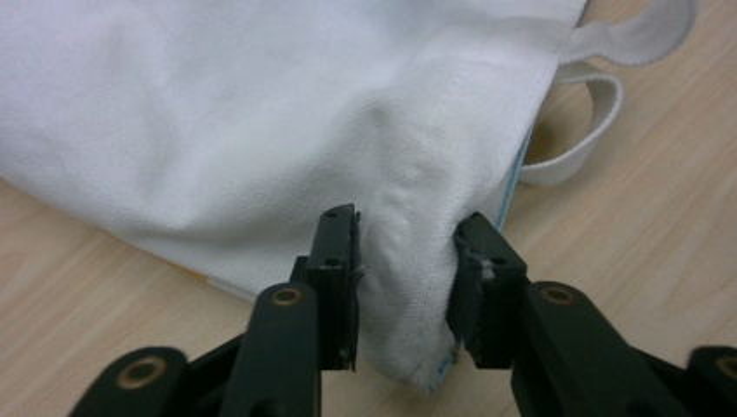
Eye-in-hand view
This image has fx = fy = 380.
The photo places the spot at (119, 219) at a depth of 12.4 centimetres.
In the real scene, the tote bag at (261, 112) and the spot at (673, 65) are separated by 16.7 centimetres, point to point.
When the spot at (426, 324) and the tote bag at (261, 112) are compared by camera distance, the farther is the tote bag at (261, 112).
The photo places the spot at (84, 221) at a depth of 14.8 centimetres.
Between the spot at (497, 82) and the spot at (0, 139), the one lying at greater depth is the spot at (0, 139).
